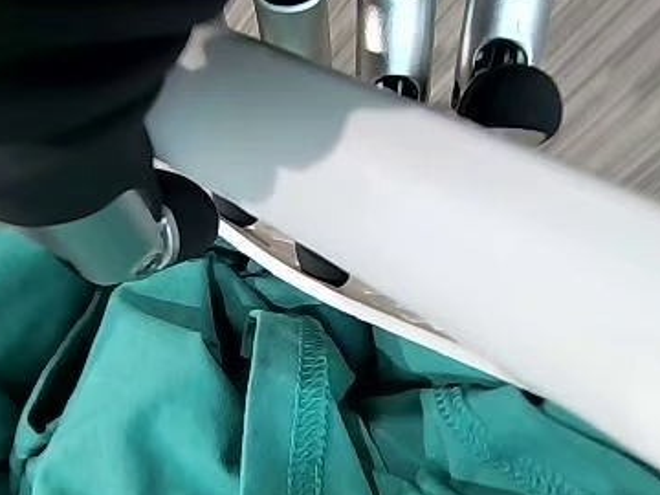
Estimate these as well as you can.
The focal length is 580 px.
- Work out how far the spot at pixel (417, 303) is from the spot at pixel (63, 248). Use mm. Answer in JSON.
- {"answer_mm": 53}
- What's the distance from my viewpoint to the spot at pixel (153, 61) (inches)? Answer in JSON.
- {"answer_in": 2.6}
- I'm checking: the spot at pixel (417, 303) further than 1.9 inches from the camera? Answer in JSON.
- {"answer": true}
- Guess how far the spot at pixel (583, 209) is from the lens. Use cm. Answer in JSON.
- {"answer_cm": 7.1}
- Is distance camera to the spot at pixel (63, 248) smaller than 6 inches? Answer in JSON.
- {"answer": true}
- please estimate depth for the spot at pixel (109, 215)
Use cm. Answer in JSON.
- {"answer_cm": 8.3}
